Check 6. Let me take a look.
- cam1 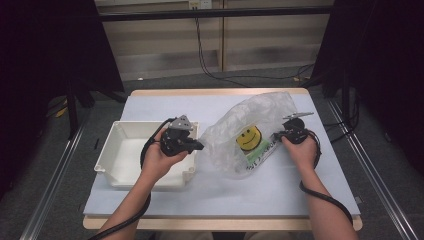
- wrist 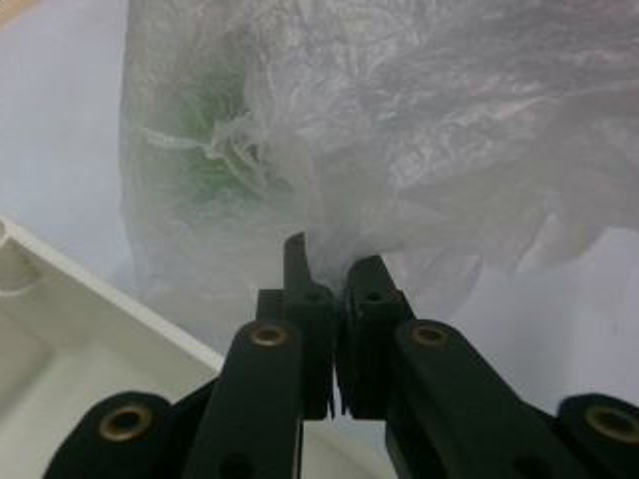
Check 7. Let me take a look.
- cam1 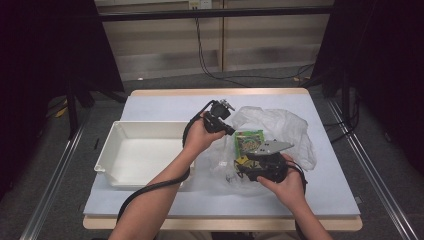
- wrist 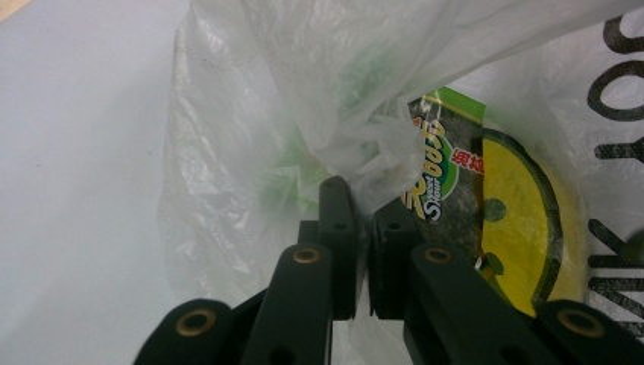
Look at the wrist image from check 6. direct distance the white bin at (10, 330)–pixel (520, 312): 9.6 in
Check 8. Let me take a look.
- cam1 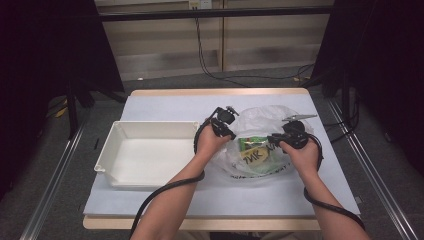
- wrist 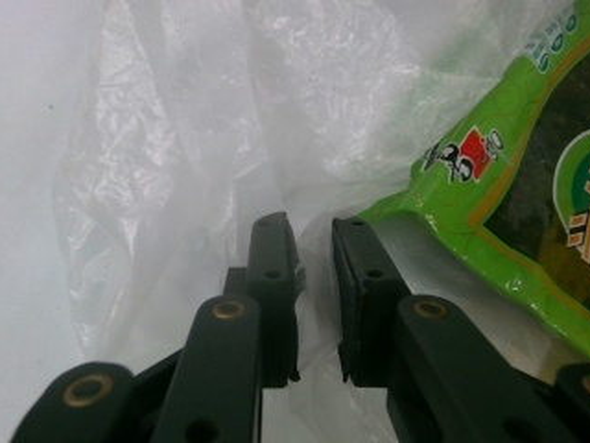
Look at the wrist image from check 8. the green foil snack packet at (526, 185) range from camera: 4.8 in
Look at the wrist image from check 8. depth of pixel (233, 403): 2.0 in
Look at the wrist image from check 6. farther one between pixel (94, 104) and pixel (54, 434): pixel (94, 104)
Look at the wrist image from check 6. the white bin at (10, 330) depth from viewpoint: 6.6 in
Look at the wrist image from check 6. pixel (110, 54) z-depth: 12.2 in
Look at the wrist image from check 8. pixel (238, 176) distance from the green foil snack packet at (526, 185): 3.3 in
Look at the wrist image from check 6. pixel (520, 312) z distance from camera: 9.4 in
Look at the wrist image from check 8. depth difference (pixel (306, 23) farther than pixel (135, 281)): 1.5 in
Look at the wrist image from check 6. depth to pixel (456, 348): 2.8 in
